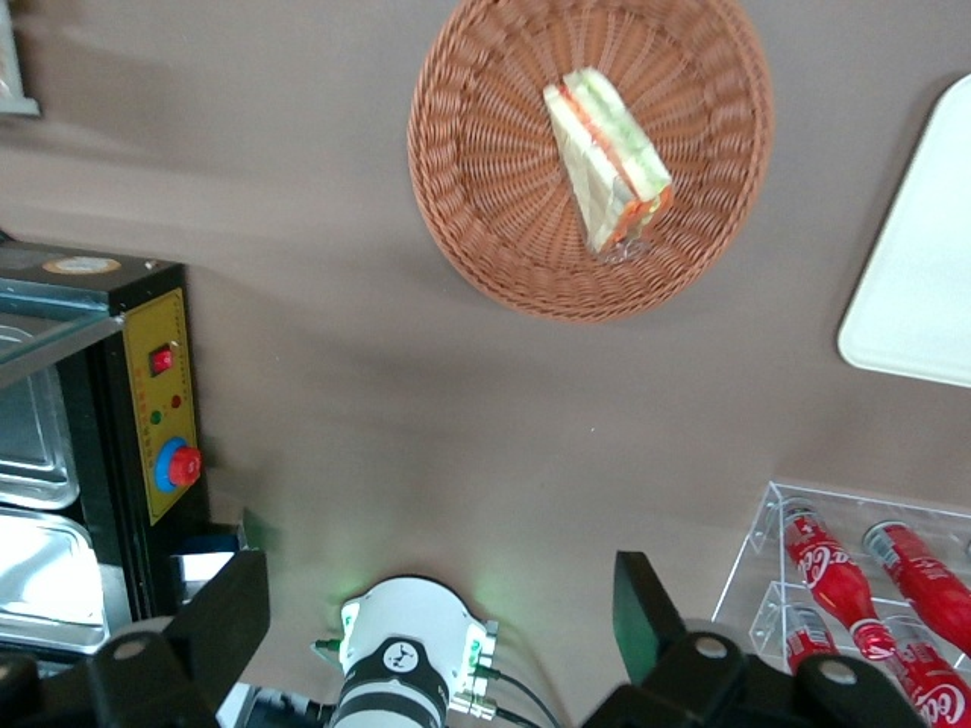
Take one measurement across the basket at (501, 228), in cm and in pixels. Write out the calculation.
Real size ≈ 29.3 cm
Edges: (408, 160), (766, 160)
Apparent size = 766 − 408 = 358 px
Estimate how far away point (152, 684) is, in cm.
9.4
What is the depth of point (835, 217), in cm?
53.5
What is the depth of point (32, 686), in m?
0.10
